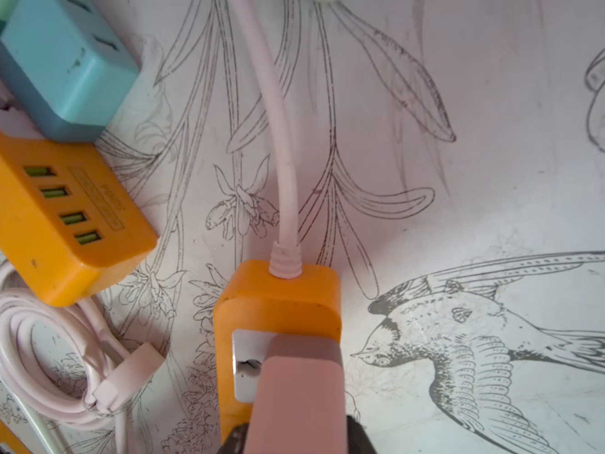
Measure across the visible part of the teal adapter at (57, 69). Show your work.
Real size ≈ 5.0 cm
Edge pixels: (17, 100), (111, 28)
Apparent size = √((111 - 17)² + (100 - 28)²) = 118 px
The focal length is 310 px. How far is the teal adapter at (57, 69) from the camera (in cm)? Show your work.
Distance from the camera = focal length × real size / apparent size = 310 × 5.0 / 118 = 13.1 cm
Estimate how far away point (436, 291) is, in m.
0.137
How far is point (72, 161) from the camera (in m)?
0.144
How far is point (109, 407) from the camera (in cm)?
16.3
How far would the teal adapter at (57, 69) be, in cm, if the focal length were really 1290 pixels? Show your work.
Distance from the camera = focal length × real size / apparent size = 1290 × 5.0 / 118 = 54.7 cm
